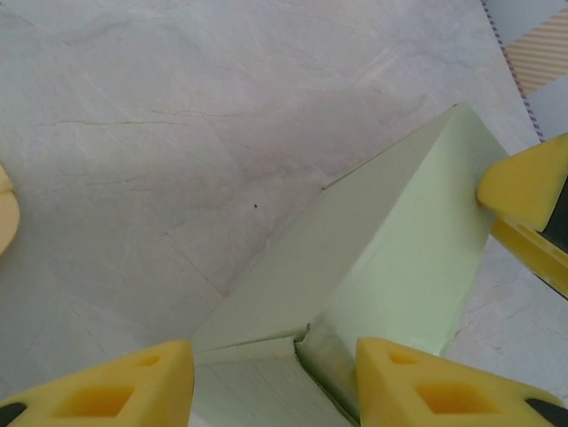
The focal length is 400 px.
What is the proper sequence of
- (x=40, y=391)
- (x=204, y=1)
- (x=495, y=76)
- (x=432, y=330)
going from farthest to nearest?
1. (x=495, y=76)
2. (x=204, y=1)
3. (x=432, y=330)
4. (x=40, y=391)

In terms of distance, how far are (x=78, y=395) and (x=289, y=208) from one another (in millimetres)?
178

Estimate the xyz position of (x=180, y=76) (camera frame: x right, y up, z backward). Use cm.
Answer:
(-6.0, 7.9, -22.5)

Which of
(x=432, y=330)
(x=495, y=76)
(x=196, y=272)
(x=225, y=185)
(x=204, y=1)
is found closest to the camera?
(x=432, y=330)

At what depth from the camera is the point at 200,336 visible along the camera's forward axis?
167mm

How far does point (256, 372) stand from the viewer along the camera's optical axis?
0.365 feet

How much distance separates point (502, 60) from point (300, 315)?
582mm

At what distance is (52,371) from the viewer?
0.472 feet

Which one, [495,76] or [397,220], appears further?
[495,76]

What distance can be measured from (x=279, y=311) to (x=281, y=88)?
0.632ft

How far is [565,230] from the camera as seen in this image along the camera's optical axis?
0.120 m

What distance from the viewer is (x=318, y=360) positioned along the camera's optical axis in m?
0.092

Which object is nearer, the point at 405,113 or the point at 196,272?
the point at 196,272

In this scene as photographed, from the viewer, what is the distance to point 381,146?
31.4 centimetres

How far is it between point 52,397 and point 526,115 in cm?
60.6

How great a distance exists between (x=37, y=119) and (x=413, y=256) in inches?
6.56

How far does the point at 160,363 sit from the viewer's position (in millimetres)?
76

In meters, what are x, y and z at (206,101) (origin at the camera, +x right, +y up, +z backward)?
(-0.045, 0.066, -0.229)

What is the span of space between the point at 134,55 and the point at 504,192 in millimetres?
191

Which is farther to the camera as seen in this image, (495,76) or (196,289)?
(495,76)

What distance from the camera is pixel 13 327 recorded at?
0.463ft

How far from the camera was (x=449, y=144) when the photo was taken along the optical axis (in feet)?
0.515

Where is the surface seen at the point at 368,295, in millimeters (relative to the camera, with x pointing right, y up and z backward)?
(22, -21, -103)
